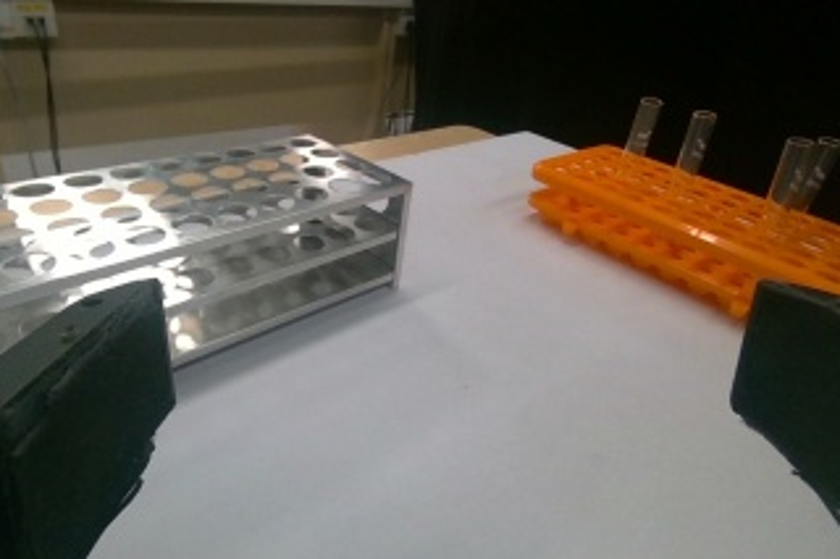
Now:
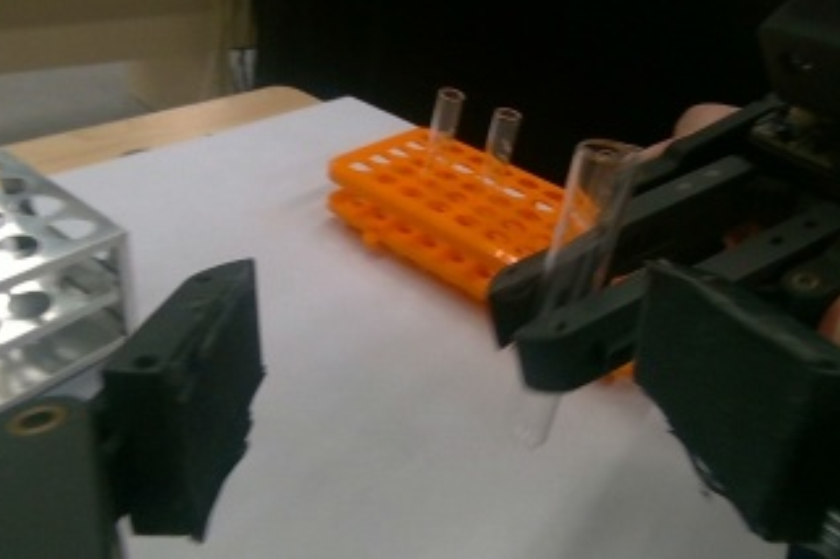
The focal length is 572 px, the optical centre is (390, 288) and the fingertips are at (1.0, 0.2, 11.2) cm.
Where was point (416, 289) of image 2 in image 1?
[610, 268]
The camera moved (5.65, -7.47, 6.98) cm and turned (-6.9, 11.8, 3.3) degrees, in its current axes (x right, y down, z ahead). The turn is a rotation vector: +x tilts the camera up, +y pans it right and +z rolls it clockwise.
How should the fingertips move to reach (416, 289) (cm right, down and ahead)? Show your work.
Same point in image 1: (610, 268)
Lens distortion: small
Corrected for the turn = (610, 268) rotated by (6.9, -11.8, -3.3) degrees = (481, 192)
Parallax in y = 192 - 289 = -97 px
Pixels from centre = 192 - 288 = -96 px
Depth = (focal length · move down - pixels from centre · move ahead) / parallax = (572 · (-7.47) - (-96) · 6.98) / (-97) = (-4272.84 - (-670.08)) / (-97) = -3602.76 / (-97) = 37.1 cm
Right of the camera = (x - centre x) · depth / focal length = (416 - 390) · 37.1 / 572 = 1.7 cm
Down from the camera = (y - centre y) · depth / focal length = (289 - 288) · 37.1 / 572 = 0.1 cm
Offset = (right, down, depth) - fingertips = (1.7, 0.1, 37.1) - (1.0, 0.2, 11.2) = (0.7, -0.1, 25.9) cm
Would the fingertips close on that exact spot? no
